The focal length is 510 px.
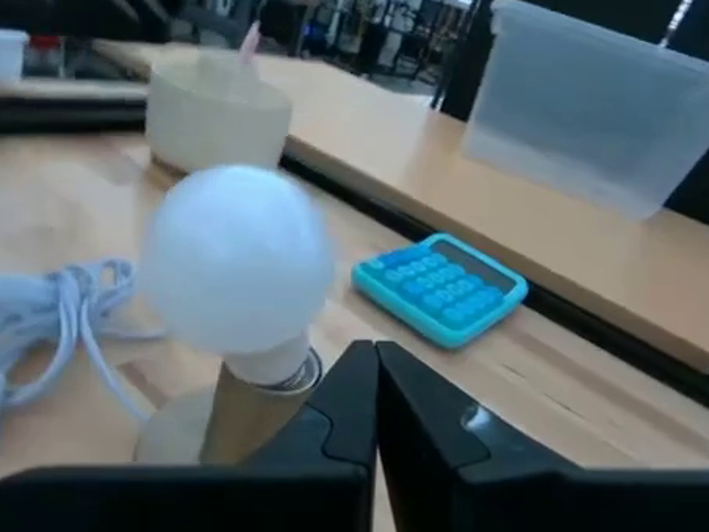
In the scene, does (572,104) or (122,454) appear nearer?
(122,454)

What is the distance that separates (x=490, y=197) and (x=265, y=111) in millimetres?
404

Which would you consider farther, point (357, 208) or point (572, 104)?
point (572, 104)

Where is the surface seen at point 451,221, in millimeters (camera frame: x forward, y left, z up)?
(634, -119, 55)

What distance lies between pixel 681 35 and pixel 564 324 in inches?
35.27

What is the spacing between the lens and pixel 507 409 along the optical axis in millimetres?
355

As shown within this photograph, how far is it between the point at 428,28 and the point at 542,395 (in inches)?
236.94

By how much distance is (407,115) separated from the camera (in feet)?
3.87

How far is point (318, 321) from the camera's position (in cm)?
37.6

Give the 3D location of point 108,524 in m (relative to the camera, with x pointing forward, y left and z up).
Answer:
(0.034, 0.017, -0.018)

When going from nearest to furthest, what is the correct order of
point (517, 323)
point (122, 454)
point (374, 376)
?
point (374, 376)
point (122, 454)
point (517, 323)

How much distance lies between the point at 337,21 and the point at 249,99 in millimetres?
6149

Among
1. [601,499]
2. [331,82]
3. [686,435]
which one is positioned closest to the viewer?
[601,499]

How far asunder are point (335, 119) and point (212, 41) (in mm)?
3196

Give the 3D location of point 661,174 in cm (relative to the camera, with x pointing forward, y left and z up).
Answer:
(91.3, -53.6, 16.0)

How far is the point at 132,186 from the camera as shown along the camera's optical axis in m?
0.47

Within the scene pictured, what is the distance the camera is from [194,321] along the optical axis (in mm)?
147

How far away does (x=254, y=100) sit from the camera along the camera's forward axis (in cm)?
53.2

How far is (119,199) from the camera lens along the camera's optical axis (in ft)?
1.44

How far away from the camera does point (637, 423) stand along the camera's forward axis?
0.39 meters

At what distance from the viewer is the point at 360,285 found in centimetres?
42.0

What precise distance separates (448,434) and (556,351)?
0.42 metres
